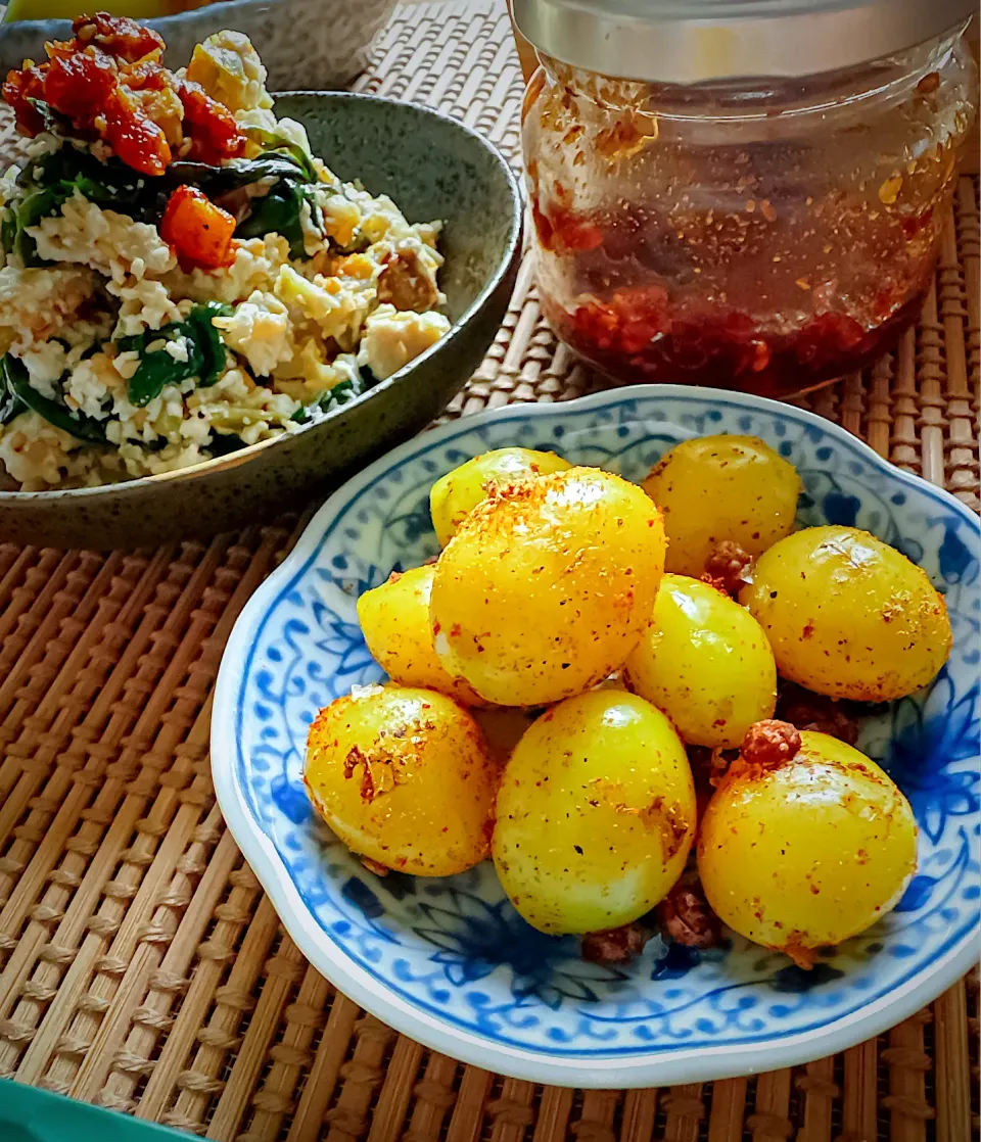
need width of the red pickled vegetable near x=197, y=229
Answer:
Approximately 0.4 inches
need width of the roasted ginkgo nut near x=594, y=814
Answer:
Approximately 0.7 inches
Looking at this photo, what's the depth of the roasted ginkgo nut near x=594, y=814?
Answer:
Approximately 5.8 inches
